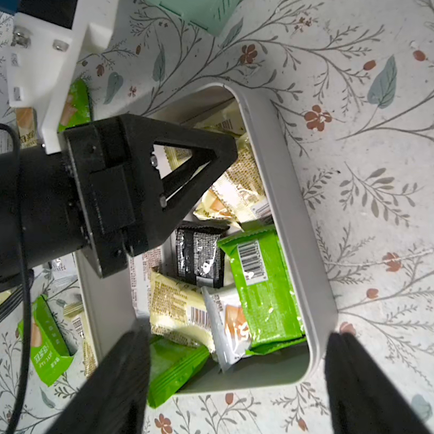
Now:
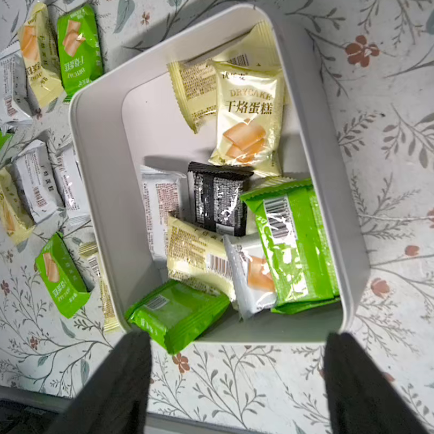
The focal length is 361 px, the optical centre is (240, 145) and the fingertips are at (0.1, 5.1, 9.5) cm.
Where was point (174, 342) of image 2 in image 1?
[156, 395]
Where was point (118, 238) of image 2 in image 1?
[103, 296]
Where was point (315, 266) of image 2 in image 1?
[284, 306]
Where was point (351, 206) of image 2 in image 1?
[317, 254]
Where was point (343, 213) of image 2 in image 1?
[309, 261]
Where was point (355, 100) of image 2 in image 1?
[314, 159]
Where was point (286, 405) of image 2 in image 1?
out of view
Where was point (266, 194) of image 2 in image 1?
[240, 239]
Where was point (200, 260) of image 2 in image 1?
[181, 313]
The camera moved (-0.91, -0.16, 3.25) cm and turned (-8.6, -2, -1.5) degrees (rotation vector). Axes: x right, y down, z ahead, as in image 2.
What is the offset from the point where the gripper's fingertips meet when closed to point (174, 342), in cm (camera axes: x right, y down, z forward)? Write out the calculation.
In image 1: (156, 395)
Lens distortion: small, but non-square pixels can throw off triangulation
Depth by eye ≈ 23.5 cm
Right of the camera ≈ -4.3 cm
Down from the camera ≈ 12.0 cm
Offset = (right, down, depth) - fingertips = (-4.3, 12.0, 23.5) - (0.1, 5.1, 9.5) = (-4.4, 6.9, 14.0) cm
Would closing now pinch that exact spot? no
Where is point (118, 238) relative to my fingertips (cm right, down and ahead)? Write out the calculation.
In image 1: (103, 296)
Lens distortion: small
Corrected for the turn = (103, 296) rotated by (8.6, 2, 1.5) degrees = (120, 231)
Shift in y = 231 - 238 = -7 px, too small to triangulate
Depth by eye ≈ 30.2 cm
Right of the camera ≈ -10.1 cm
Down from the camera ≈ 7.3 cm
Offset = (right, down, depth) - fingertips = (-10.1, 7.3, 30.2) - (0.1, 5.1, 9.5) = (-10.2, 2.2, 20.7) cm
Would closing now pinch that exact spot? no
